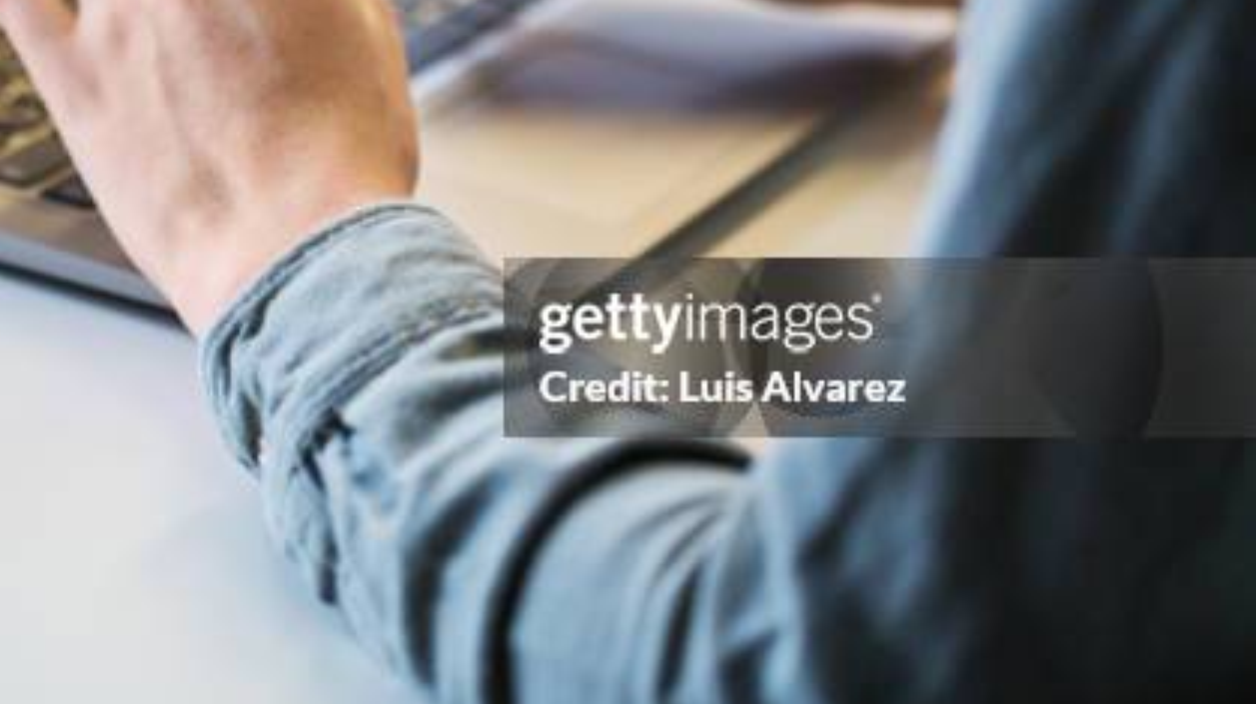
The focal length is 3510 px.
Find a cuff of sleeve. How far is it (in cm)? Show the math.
Pixel: (337, 319)
Endpoints: (214, 408), (460, 232)
Span in pixels = √((460 - 214)² + (408 - 232)²) = 302 px
Real span ≈ 7.9 cm
Distance from the camera = focal length × real span / span in pixels = 3510 × 7.9 / 302 = 91.8 cm
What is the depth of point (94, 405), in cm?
102.0
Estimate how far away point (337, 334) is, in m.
0.907
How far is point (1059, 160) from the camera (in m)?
0.791
